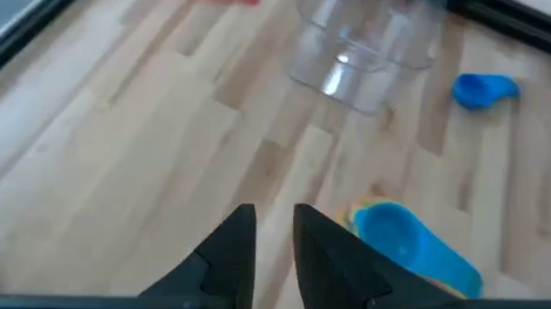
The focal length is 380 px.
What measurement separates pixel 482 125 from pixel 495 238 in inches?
6.65

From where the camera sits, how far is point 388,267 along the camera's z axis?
0.071m

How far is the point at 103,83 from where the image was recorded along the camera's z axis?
1.478 feet

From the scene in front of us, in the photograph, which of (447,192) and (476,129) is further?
(476,129)

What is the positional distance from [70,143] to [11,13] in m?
1.494

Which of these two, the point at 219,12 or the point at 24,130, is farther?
the point at 219,12

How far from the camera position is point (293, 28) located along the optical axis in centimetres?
57.3

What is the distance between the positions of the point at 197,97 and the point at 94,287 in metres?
0.248

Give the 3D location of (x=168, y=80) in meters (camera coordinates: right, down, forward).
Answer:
(-0.138, -0.095, 0.476)

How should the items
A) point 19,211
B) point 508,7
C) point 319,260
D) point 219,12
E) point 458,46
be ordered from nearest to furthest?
point 319,260
point 19,211
point 219,12
point 458,46
point 508,7

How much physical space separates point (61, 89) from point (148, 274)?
0.808 ft

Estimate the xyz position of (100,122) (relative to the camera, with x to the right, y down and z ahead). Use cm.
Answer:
(-20.5, -3.8, 42.6)

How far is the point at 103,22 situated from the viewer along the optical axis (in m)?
0.494

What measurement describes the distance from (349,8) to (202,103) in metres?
0.310

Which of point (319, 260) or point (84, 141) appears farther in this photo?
point (84, 141)

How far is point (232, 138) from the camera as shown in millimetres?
458

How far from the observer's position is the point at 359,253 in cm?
7.6

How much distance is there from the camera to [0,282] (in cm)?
32.7

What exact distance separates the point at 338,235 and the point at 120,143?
38.7 centimetres

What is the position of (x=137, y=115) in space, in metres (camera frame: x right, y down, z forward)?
(-0.165, -0.047, 0.442)

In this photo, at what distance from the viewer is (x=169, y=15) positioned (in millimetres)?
527

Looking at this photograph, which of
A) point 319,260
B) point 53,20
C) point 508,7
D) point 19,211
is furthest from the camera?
point 508,7

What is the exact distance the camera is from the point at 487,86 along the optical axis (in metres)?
0.571
